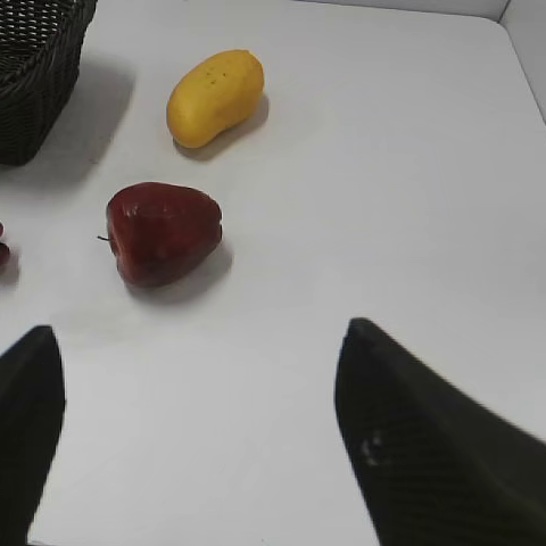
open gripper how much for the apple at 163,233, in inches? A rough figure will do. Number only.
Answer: 3
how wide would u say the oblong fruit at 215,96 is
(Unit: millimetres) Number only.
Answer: 66
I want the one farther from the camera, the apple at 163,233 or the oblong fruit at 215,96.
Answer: oblong fruit
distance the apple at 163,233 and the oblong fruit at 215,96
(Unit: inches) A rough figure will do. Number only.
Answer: 7
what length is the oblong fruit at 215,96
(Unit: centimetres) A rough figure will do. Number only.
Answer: 11
